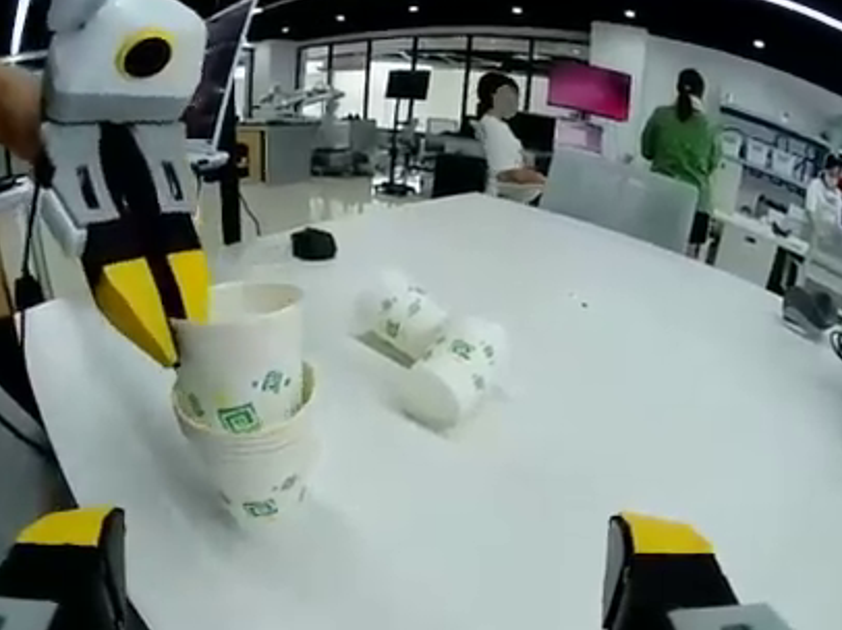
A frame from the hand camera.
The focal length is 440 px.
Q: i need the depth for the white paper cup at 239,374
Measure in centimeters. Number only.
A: 16.8
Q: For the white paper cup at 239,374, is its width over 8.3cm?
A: No
